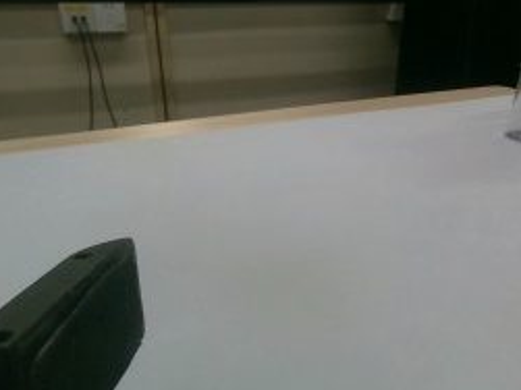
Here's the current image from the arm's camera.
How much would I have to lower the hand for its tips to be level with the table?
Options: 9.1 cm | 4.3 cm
9.1 cm
